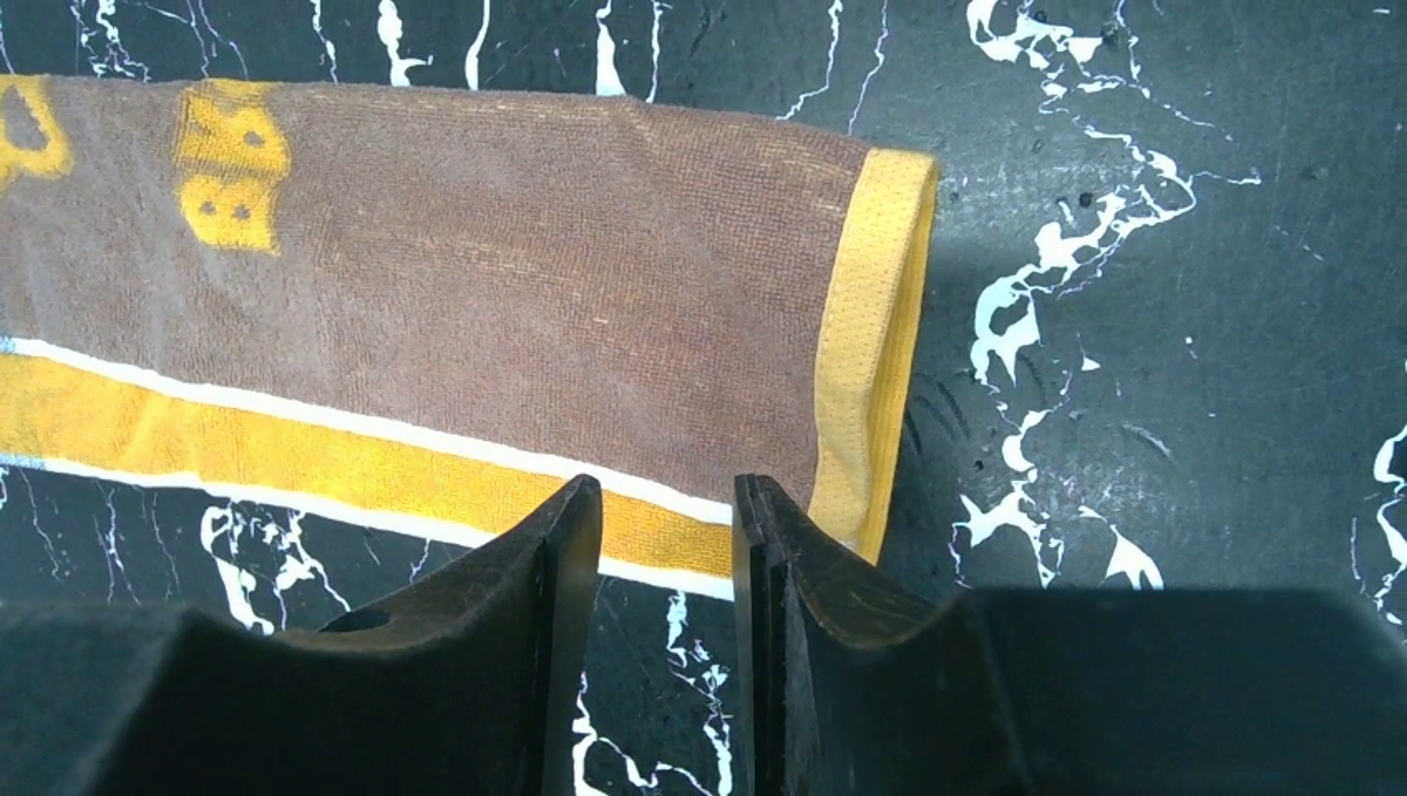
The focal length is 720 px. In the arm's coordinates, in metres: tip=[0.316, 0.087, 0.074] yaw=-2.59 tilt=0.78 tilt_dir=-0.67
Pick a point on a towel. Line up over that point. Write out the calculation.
Towel: at (384, 305)
Spot straight below the gripper: (732, 438)
Gap right in the picture ~ -0.112 m
Gap up in the picture ~ 0.035 m
Picture right, in the arm's axes = (cos(yaw), sin(yaw)) = (cos(-2.59), sin(-2.59)) = (-0.852, -0.524)
Picture up, in the arm's axes = (-sin(yaw), cos(yaw)) = (0.524, -0.852)
Move = gap right * picture right + gap up * picture up = -0.112 * (-0.852, -0.524) + 0.035 * (0.524, -0.852) = (0.114, 0.029) m
New position = tip + move = (0.316, 0.087) + (0.114, 0.029) = (0.430, 0.116) m
Distance to move = sqrt(0.114**2 + 0.029**2) = 0.118 m
Already lined up (within 0.02 m)? 0.118 >= 0.02, so no
